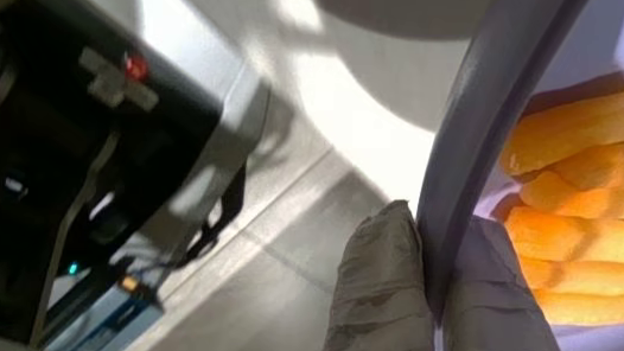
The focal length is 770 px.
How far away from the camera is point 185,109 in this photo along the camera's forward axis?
38.45 inches

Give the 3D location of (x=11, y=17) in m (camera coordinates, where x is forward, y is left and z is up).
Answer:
(0.842, 0.309, 0.160)

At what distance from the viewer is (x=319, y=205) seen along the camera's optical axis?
4.767ft

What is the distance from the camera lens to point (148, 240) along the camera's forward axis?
1.015m

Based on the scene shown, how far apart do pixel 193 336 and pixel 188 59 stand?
74.0 cm

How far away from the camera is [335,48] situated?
24.3 centimetres

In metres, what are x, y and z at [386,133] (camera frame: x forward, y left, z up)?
(0.275, -0.026, 0.014)

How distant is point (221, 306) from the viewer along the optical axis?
1501mm

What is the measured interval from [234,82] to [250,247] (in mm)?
531

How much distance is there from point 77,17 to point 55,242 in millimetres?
255

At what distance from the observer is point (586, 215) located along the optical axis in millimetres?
164

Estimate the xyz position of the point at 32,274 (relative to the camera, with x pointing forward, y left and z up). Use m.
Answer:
(0.910, 0.326, -0.117)

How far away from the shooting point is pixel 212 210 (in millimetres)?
1067

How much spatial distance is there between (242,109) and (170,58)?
0.118 m

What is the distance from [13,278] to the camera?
91.5 centimetres

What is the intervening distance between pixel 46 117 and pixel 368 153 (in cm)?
71.7

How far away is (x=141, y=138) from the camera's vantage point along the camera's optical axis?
976 mm
